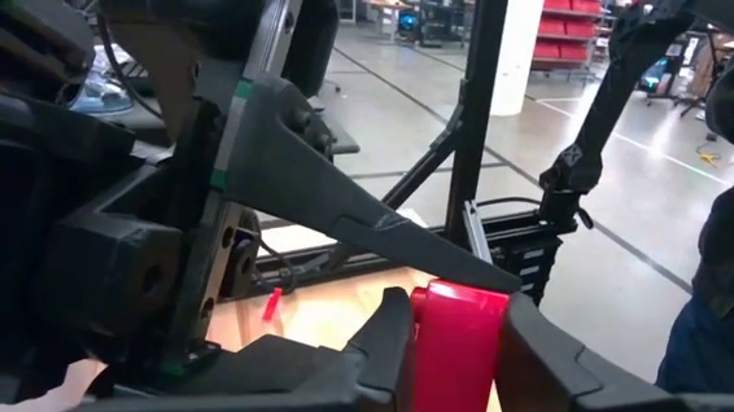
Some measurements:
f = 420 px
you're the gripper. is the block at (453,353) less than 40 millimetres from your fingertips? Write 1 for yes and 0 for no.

1

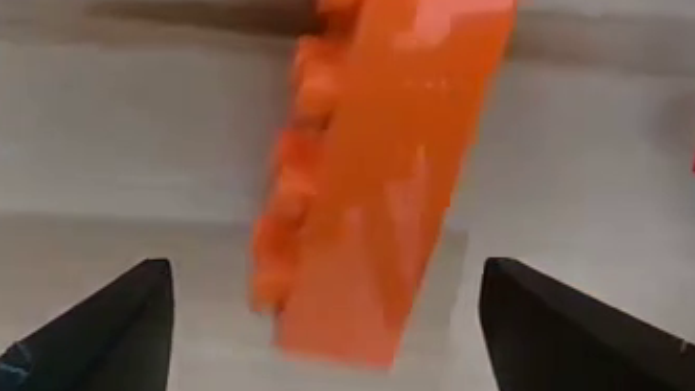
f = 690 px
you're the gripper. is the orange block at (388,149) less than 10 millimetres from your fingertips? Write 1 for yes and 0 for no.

0

